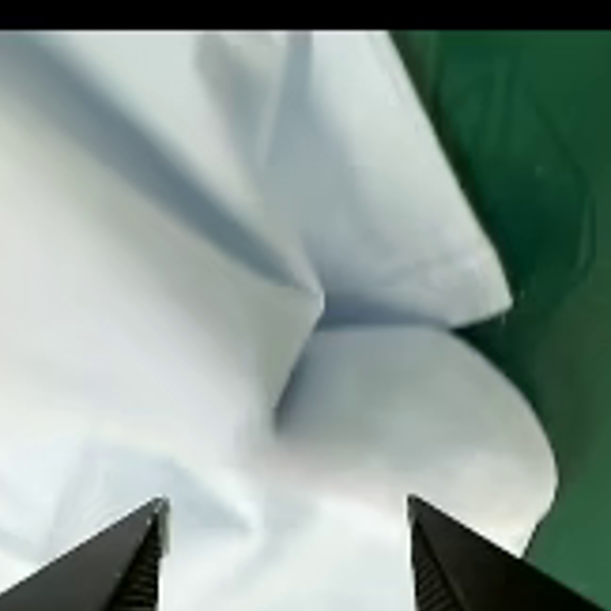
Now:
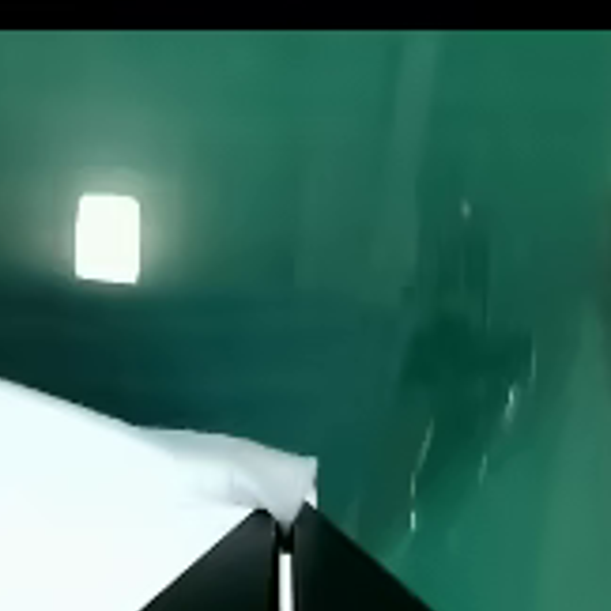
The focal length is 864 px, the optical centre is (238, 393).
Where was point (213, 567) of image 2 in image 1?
on the gripper
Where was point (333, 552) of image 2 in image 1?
on the gripper
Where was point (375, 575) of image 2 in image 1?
on the gripper
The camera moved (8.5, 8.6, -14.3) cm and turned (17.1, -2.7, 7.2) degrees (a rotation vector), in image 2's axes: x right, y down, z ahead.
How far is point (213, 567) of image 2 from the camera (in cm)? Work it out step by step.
Match in image 1: it moves with the camera, so can't triangulate
Estimated depth ≈ 13.3 cm
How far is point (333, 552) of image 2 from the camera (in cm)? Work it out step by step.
Match in image 1: it moves with the camera, so can't triangulate
Estimated depth ≈ 14.0 cm
